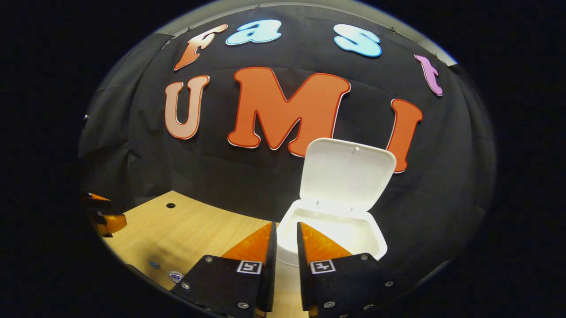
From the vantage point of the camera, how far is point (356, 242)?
25.3 cm

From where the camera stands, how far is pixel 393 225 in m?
0.461

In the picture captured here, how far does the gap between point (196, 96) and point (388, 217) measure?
0.995 meters

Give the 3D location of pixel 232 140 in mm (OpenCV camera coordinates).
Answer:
(-169, -87, 444)

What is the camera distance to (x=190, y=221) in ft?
1.553

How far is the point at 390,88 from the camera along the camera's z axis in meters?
0.301

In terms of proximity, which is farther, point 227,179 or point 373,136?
point 227,179

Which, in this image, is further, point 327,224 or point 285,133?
point 285,133

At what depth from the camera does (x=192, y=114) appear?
0.425 m

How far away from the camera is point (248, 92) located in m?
0.367

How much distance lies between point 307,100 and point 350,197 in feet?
1.024

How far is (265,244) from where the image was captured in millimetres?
95

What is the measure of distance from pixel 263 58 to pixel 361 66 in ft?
1.025

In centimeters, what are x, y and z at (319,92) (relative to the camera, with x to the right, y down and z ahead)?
(10.1, -22.7, 34.6)

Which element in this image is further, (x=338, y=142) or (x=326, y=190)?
(x=326, y=190)

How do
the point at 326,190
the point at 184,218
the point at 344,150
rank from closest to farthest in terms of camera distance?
the point at 344,150
the point at 326,190
the point at 184,218

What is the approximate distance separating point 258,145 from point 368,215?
38.6 centimetres

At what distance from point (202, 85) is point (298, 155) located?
1.472 ft

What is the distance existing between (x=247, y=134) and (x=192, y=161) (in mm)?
315

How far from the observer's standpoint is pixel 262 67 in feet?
1.098

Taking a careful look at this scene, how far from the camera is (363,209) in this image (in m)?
0.286

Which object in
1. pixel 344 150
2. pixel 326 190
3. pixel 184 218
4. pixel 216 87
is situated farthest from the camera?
pixel 184 218

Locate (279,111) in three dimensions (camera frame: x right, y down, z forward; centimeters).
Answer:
(-1.2, -17.0, 38.2)
